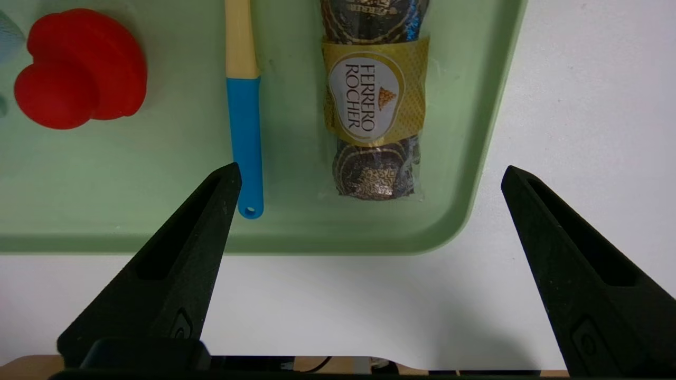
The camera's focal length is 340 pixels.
| pixel (458, 150)/pixel (149, 50) farther from lens | Pixel (458, 150) |
| distance from pixel (149, 50) to pixel (583, 32) | 20 cm |
| further back: pixel (40, 306) or pixel (137, 107) | Pixel (40, 306) |
| pixel (635, 249) depth (from camera) | 23 cm |
| distance pixel (458, 150) to pixel (137, 107) | 16 cm |
